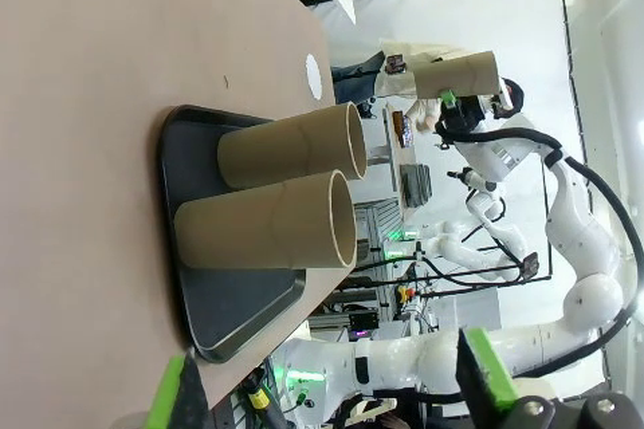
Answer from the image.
> Next: overall length of the cup located at (294, 223).
A. 166mm
B. 455mm
C. 755mm
D. 275mm
A
